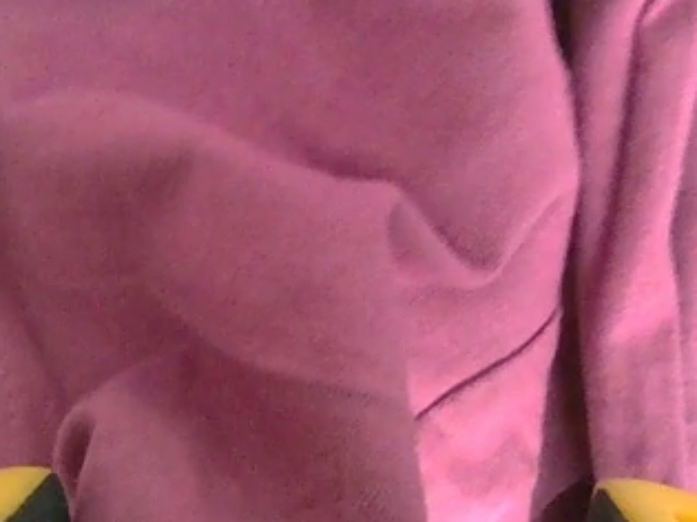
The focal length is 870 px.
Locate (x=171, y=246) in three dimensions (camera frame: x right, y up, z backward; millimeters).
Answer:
(-24, 2, -118)

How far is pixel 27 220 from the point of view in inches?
4.83

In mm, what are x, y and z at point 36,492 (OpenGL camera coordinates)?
(-31, -23, -86)

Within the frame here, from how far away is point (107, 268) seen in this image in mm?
121

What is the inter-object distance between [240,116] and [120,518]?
0.205 feet

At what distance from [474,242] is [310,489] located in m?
0.050

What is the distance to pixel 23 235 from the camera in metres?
0.124

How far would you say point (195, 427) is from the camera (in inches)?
4.39

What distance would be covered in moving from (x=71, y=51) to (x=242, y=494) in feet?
0.234

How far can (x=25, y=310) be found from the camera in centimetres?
12.7

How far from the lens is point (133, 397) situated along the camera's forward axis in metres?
0.115

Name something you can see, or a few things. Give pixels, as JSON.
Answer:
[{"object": "maroon shirt", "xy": [293, 215]}]

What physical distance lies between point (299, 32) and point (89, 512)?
79mm

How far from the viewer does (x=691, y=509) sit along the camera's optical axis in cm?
8.6

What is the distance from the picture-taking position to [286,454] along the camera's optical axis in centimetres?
10.6
